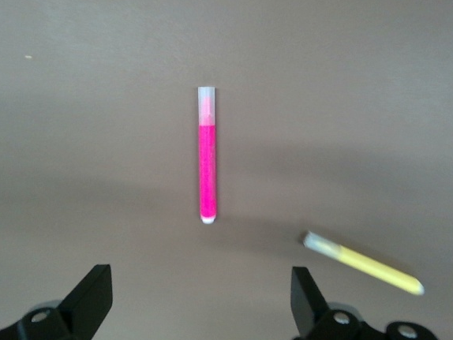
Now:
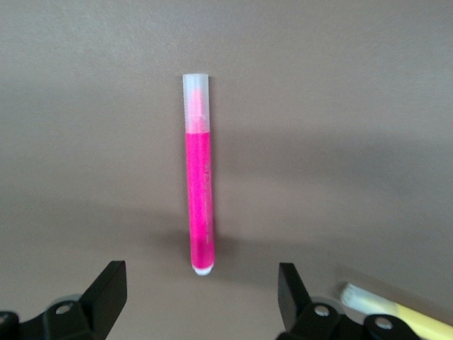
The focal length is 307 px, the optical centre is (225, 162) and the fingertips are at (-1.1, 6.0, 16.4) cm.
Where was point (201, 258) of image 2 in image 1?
[207, 210]
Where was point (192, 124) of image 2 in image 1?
[203, 122]
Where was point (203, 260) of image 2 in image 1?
[208, 211]
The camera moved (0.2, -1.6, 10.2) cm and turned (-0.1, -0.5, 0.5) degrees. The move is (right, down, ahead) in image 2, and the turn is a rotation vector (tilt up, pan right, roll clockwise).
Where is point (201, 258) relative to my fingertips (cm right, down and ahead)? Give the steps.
Match in image 1: (207, 210)
Lens distortion: small
With the camera's turn undone = (207, 210) rotated by (0.1, 0.5, -0.5) degrees = (210, 210)
Shift in y = 210 - 258 = -48 px
Pixels from centre = 210 - 162 = 48 px
Depth = (focal length * move down - pixels from centre * move ahead) / shift = (307 * (-1.6) - 48 * 10.2) / (-48) = (-491.2 - 489.6) / (-48) = -980.8 / (-48) = 20.4 cm
Right of the camera = (x - centre x) * depth / focal length = (201 - 225) * 20.4 / 307 = -1.6 cm
Down from the camera = (y - centre y) * depth / focal length = (258 - 162) * 20.4 / 307 = 6.4 cm
Offset = (right, down, depth) - fingertips = (-1.6, 6.4, 20.4) - (-1.1, 6.0, 16.4) = (-0.5, 0.4, 4.0) cm
Between the fingers? no
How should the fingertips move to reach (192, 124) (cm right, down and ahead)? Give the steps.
Match in image 1: (203, 122)
Lens distortion: small, but the point shifts too little to triangulate reliably
Estimated depth ≈ 18.7 cm
Right of the camera = (x - centre x) * depth / focal length = (192 - 225) * 18.7 / 307 = -2.0 cm
Down from the camera = (y - centre y) * depth / focal length = (124 - 162) * 18.7 / 307 = -2.3 cm
Offset = (right, down, depth) - fingertips = (-2.0, -2.3, 18.7) - (-1.1, 6.0, 16.4) = (-0.9, -8.3, 2.3) cm
Between the fingers? no
